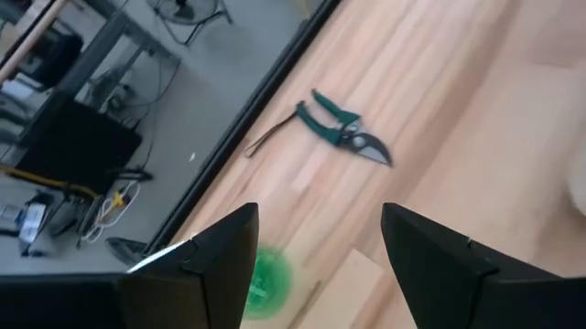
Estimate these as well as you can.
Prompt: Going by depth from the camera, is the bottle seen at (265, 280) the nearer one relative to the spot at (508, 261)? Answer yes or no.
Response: No

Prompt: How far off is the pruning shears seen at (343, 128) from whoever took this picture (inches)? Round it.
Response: 15 inches

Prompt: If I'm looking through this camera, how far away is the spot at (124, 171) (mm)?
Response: 2017 millimetres

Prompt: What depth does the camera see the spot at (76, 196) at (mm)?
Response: 2064 millimetres

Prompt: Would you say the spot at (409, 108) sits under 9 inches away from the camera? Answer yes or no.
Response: No

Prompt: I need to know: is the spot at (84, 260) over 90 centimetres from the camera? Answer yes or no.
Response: Yes

